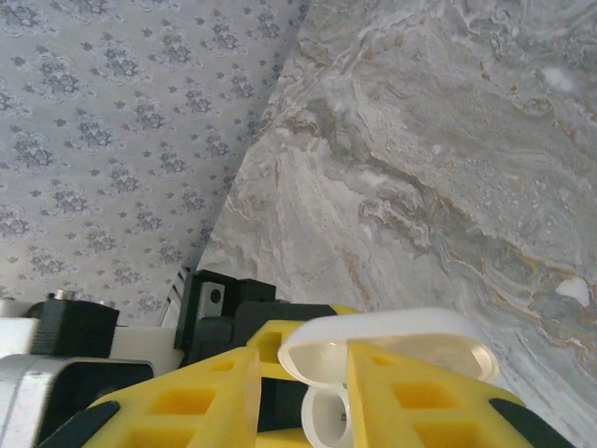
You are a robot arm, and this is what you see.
3D dist point (246, 54) to point (519, 301): 0.566 meters
point (382, 303) depth: 0.383 meters
point (231, 161) z distance from camera: 0.700 meters
closer one (point (40, 27), point (137, 271)): point (40, 27)
